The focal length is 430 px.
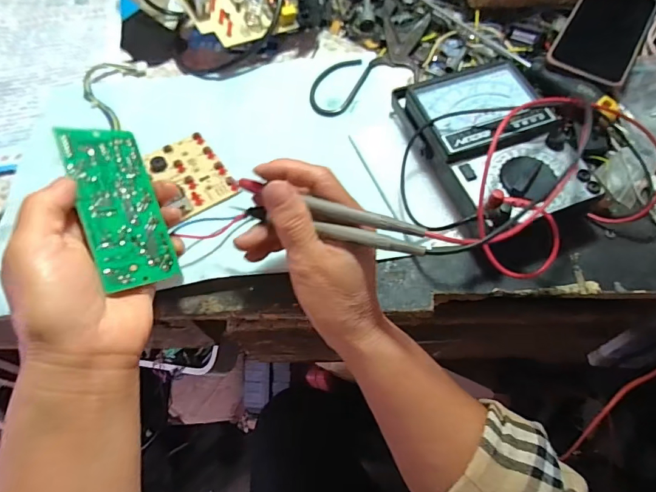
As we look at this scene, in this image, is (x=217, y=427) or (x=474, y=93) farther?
(x=217, y=427)

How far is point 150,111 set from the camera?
44.9cm

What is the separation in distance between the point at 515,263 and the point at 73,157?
12.88 inches

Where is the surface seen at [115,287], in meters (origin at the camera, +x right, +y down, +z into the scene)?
(-0.129, 0.025, 0.280)

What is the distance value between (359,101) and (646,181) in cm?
28.7

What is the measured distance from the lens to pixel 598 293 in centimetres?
32.8

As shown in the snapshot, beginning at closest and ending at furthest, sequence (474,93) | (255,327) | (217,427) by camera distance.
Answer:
(474,93) < (255,327) < (217,427)

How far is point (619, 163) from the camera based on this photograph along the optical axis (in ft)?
1.227

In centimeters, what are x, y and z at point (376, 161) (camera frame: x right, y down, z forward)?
(4.8, -8.2, 40.1)

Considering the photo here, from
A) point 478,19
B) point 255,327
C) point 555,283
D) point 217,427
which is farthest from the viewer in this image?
point 217,427

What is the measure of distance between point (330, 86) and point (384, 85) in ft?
0.188

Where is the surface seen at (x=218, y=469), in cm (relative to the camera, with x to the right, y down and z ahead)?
(-23.9, 49.9, 101.2)

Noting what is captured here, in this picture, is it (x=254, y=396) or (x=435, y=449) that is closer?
(x=435, y=449)

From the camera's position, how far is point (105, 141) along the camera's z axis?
0.304 m

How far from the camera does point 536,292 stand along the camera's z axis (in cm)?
33.2

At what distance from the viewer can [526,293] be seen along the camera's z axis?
1.091 ft

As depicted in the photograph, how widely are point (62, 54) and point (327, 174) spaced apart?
40.6cm

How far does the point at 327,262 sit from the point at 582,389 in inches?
25.01

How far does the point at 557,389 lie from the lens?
72.9 cm

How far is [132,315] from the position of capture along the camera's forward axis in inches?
10.89

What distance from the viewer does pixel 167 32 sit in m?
0.515

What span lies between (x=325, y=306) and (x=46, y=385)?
0.151 m

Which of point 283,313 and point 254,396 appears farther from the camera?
point 254,396
